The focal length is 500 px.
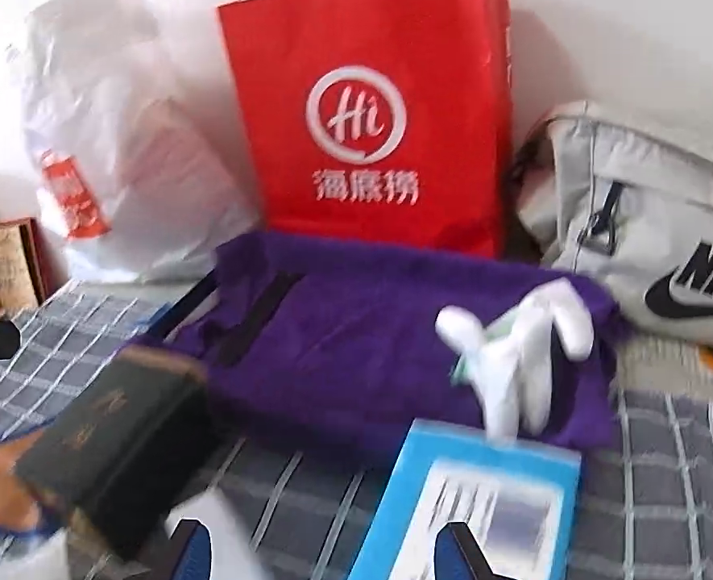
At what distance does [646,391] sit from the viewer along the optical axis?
32.0cm

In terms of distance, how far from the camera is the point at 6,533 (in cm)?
25.0

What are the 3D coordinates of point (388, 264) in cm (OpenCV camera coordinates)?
(2.9, -2.4, 44.8)

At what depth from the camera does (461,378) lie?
0.338 metres

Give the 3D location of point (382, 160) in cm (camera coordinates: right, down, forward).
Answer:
(2.3, -11.1, 41.7)

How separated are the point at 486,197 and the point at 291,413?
0.242 m

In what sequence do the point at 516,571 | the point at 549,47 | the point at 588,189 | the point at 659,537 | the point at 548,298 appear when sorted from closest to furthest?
the point at 516,571
the point at 659,537
the point at 548,298
the point at 588,189
the point at 549,47

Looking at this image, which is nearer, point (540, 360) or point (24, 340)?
point (540, 360)

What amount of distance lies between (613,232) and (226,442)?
33.5 centimetres

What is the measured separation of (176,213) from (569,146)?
1.173 feet

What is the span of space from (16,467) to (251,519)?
150mm

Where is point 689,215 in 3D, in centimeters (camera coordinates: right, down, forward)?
(25.9, -7.4, 32.6)

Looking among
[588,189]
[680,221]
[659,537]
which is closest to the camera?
[659,537]

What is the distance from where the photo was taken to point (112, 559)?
238 millimetres

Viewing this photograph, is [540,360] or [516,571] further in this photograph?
[540,360]

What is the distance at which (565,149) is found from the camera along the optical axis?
374mm

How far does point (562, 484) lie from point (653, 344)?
23.8cm

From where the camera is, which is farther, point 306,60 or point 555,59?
point 555,59

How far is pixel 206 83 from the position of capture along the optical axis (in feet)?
1.777

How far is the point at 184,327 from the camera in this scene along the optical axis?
40.7cm

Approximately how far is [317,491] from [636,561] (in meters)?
0.194

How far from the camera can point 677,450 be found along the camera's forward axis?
270 millimetres

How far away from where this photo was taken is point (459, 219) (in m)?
0.420
